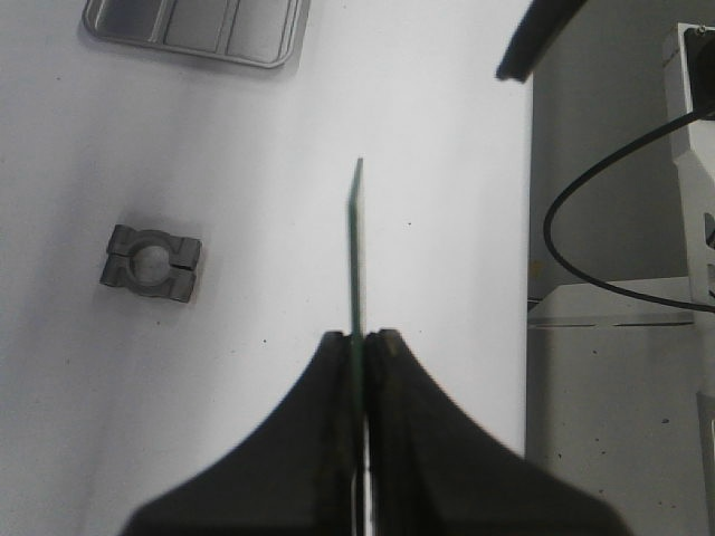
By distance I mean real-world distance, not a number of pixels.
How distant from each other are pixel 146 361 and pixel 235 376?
5.2cm

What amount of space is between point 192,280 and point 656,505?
1.763 feet

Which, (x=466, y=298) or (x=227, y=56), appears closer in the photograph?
(x=466, y=298)

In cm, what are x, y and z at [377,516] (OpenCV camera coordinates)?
(0.3, 4.8, 9.6)

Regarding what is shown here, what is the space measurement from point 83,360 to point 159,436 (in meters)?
0.063

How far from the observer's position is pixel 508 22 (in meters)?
0.421

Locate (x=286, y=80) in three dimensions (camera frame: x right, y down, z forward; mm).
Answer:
(-51, -115, 388)

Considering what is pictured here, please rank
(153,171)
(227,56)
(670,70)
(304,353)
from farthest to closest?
1. (670,70)
2. (227,56)
3. (153,171)
4. (304,353)

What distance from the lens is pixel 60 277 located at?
33.3cm

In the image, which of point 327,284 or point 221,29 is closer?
point 327,284

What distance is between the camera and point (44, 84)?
1.209 feet

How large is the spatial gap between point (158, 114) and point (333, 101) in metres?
0.119

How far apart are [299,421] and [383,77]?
1.149 feet

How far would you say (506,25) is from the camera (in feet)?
1.379

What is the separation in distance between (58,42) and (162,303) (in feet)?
0.653

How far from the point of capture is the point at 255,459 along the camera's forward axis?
0.225ft

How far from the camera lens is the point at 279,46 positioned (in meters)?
0.393

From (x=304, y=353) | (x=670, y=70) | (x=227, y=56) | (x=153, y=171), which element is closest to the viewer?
(x=304, y=353)

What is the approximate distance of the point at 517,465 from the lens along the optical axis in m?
0.066

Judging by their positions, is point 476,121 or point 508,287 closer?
point 508,287

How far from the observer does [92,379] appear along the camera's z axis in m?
0.318

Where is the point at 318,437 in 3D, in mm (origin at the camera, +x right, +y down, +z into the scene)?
(-5, 26, 74)

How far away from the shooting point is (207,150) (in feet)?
1.203
